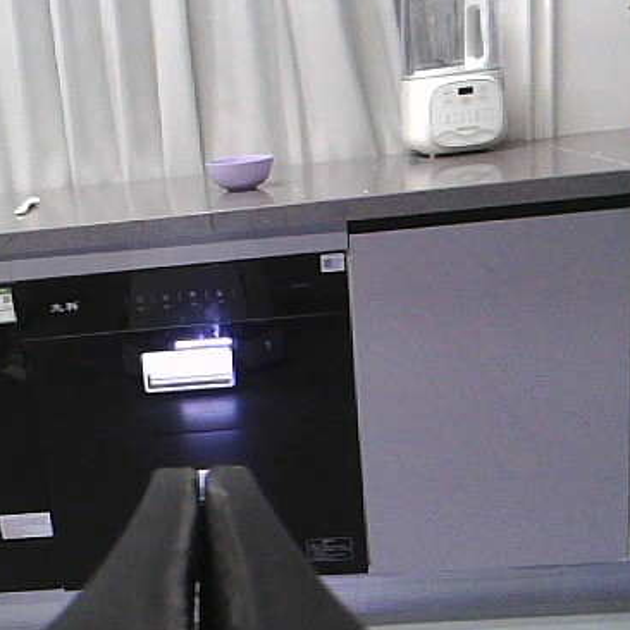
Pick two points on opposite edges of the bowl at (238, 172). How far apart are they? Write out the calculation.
Physical size ≈ 11.8 cm
Edge pixels: (209, 172), (269, 172)
Size in the image = 269 - 209 = 60 px
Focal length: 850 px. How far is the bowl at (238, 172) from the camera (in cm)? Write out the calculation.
Distance = focal length · physical size / size in the image = 850 · 11.8 / 60 = 167.2 cm
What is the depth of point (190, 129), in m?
2.009
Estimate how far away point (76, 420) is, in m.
1.537
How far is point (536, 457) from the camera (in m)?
1.521
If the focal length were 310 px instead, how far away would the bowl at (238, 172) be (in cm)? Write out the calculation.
Distance = focal length · physical size / size in the image = 310 · 11.8 / 60 = 61.0 cm
